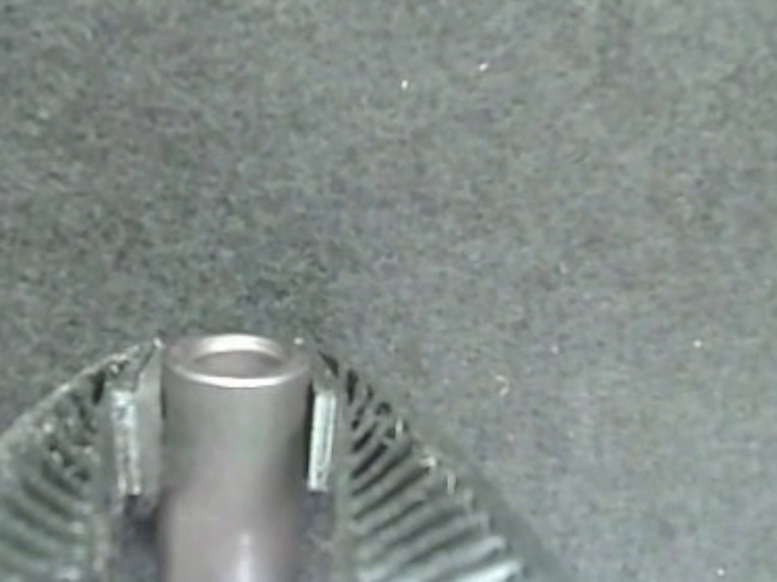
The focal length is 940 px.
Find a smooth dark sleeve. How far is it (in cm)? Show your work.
Position in the image: (231, 562)
Edge pixels: (160, 491), (303, 494)
Span in the image = √((303 - 160)² + (494 - 491)²) = 143 px
True span ≈ 1.9 cm
Distance from the camera = focal length · true span / span in the image = 940 · 1.9 / 143 = 12.5 cm
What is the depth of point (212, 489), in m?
0.120
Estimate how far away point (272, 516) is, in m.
0.121
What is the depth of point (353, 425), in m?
0.114
